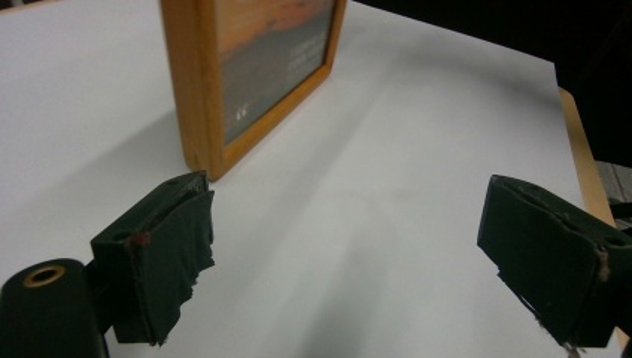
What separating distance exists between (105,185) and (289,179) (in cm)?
10.3

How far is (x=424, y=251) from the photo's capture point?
0.180 m

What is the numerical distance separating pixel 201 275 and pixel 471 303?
0.134 metres

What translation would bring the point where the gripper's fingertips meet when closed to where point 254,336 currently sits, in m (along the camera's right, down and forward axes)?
(-0.036, 0.059, 0.022)

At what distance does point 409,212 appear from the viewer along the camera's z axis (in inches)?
7.83

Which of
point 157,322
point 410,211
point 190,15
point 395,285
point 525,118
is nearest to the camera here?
point 157,322

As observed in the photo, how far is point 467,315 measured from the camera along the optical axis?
0.517ft

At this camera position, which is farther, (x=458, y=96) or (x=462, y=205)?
(x=458, y=96)

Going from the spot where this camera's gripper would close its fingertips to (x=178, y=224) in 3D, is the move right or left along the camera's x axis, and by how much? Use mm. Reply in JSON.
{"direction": "left", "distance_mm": 42}

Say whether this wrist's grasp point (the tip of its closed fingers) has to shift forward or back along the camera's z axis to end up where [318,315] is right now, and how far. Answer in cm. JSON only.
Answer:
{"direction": "forward", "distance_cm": 3.3}

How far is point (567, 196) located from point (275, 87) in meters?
0.225

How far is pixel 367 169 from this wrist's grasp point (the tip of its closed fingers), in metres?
0.111

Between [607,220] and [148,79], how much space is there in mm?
363

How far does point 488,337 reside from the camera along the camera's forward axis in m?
0.151

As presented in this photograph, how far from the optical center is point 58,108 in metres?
0.215

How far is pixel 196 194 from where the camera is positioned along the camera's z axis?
0.085m

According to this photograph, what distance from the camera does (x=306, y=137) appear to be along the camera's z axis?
234mm

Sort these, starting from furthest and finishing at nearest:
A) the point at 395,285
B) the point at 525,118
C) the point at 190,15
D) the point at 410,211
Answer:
the point at 525,118 > the point at 410,211 > the point at 395,285 > the point at 190,15

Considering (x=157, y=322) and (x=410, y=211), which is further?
(x=410, y=211)

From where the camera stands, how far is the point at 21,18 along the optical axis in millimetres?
290

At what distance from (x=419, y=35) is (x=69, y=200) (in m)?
0.411

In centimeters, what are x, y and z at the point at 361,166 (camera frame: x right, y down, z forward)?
(3.1, -0.9, 22.2)

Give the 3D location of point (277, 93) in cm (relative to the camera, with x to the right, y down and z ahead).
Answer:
(-2.7, -6.0, 22.7)

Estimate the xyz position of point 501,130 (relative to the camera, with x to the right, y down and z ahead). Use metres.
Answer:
(0.163, -0.043, 0.284)

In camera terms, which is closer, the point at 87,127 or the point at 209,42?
the point at 209,42

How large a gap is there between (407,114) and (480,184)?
0.086m

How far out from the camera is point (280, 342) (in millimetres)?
136
